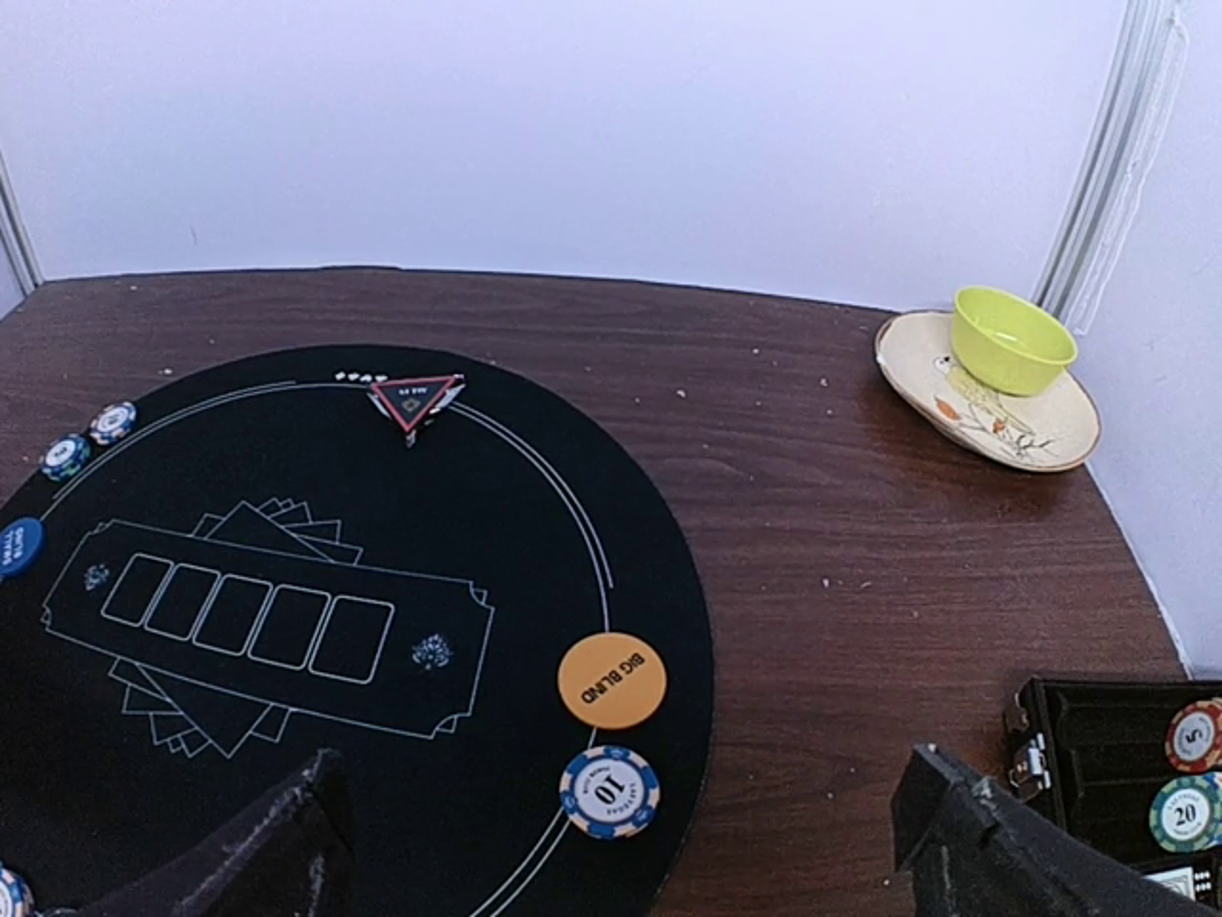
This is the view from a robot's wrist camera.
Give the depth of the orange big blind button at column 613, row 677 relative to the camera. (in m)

around 0.281 metres

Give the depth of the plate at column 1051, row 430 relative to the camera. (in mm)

around 424 millimetres

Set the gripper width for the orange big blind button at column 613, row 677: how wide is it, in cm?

around 4.8 centimetres

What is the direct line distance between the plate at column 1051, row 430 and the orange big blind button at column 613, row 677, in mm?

around 383 millimetres

